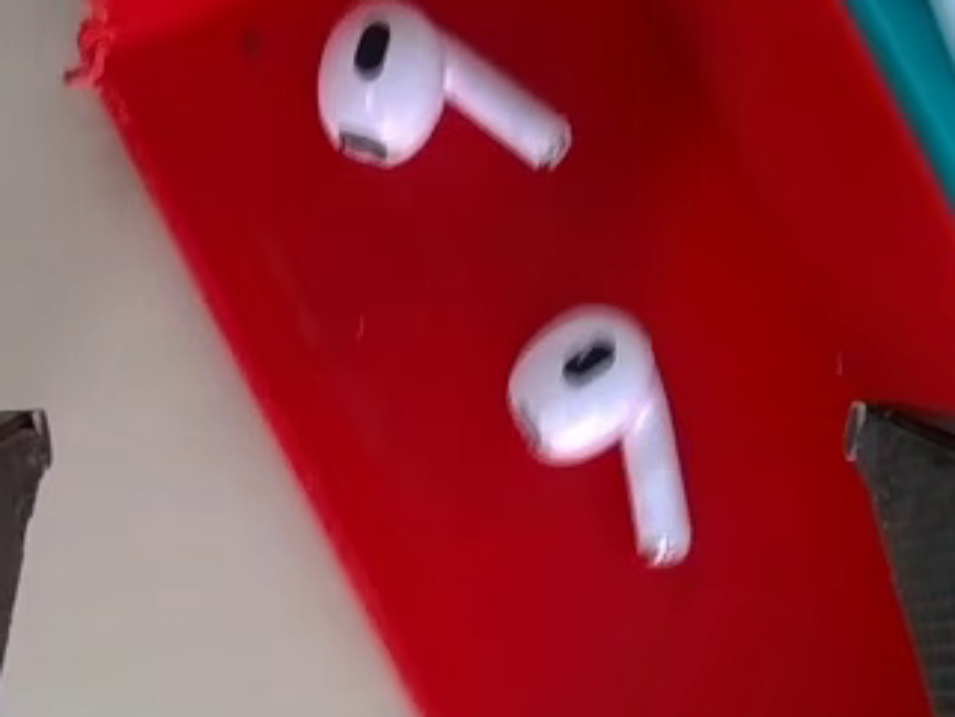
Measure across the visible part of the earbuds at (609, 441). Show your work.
True size ≈ 2.2 cm
Edges: (548, 462), (670, 421)
Size in pixels = √((670 − 548)² + (462 − 421)²) = 129 px
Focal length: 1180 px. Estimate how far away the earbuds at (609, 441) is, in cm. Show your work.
Distance = focal length × true size ÷ size in pixels = 1180 × 2.2 ÷ 129 = 20.1 cm
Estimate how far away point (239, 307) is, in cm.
19.0
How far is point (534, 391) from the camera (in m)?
0.189
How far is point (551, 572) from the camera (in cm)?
19.6
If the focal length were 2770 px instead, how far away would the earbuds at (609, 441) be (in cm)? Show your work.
Distance = focal length × true size ÷ size in pixels = 2770 × 2.2 ÷ 129 = 47.2 cm
